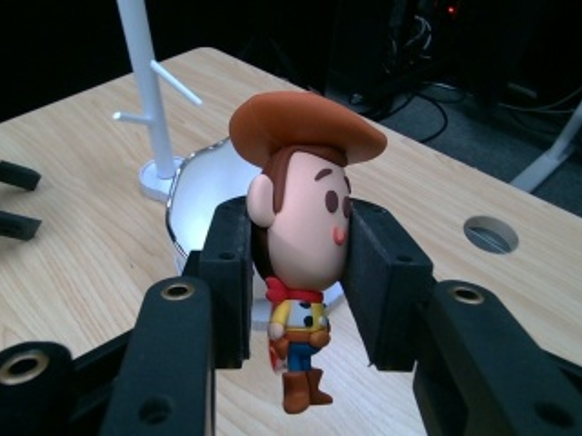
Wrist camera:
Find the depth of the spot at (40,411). 4.6 centimetres.
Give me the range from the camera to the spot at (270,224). 9.4 centimetres.
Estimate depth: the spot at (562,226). 40.2 centimetres.
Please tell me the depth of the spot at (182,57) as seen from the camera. 65.0 centimetres.
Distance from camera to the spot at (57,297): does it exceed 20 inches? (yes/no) No.
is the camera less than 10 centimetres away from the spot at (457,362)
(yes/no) Yes.
